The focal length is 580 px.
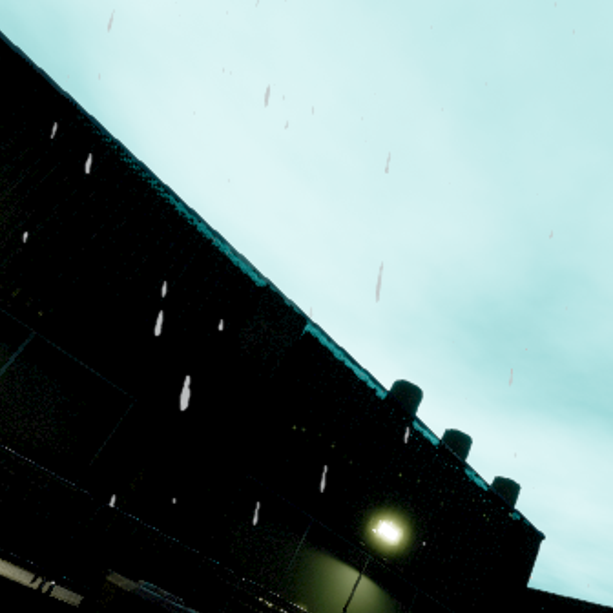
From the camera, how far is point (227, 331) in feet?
30.2

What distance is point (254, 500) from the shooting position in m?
9.06

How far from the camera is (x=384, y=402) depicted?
1072cm

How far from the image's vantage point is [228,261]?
9.44 m

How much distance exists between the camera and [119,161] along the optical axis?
28.8ft

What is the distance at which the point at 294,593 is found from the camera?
9.13 metres

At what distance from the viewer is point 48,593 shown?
5697mm

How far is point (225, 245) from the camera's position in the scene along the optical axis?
9164 millimetres
